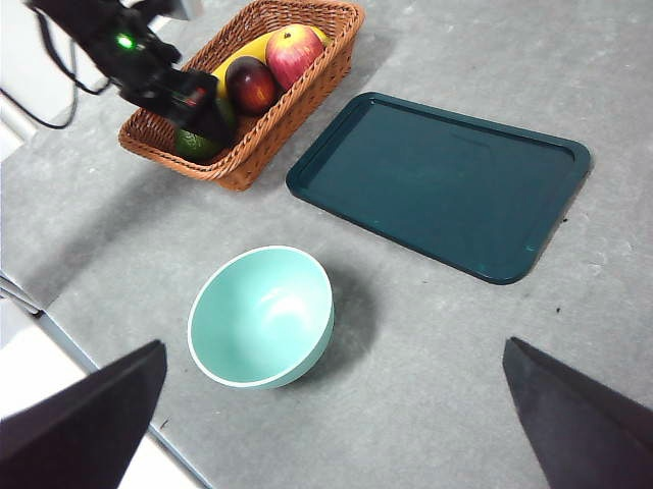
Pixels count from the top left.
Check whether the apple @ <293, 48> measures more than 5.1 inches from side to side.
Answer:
No.
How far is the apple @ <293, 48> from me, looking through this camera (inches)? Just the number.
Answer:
20.7
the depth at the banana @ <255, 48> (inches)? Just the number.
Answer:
23.9
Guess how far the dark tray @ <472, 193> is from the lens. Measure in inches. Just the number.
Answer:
17.0
